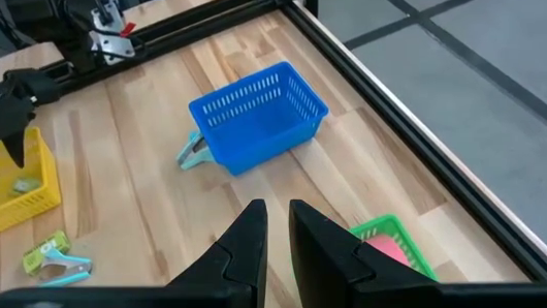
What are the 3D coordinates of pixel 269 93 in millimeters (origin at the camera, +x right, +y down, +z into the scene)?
(-6, -90, 506)

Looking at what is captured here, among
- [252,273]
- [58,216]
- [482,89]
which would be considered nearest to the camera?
[252,273]

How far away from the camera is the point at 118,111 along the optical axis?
532 millimetres

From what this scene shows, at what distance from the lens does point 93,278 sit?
0.383m

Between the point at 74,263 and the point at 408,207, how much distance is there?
403mm

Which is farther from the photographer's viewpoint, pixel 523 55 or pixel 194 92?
pixel 523 55

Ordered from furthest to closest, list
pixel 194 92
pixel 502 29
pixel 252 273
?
pixel 502 29 → pixel 194 92 → pixel 252 273

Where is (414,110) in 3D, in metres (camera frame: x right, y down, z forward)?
(0.664, -0.207, 1.636)

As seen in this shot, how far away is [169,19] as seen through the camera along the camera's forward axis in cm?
63.8

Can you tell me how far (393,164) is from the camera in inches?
17.43

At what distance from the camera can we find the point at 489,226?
384 millimetres

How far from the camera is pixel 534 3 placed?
78.53 inches

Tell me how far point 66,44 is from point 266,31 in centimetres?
33.6

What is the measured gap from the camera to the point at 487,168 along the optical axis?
57.04 inches

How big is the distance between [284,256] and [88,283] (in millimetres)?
235

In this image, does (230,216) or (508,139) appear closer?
(230,216)

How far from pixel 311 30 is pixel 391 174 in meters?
0.296

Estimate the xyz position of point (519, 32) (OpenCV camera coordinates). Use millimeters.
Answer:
(1311, -647, 1877)

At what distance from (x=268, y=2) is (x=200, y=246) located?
0.468 m

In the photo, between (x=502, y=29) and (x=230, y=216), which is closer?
(x=230, y=216)

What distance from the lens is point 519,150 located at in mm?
1488

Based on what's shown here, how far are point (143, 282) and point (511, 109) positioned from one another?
1780mm

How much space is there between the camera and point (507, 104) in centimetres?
162.0
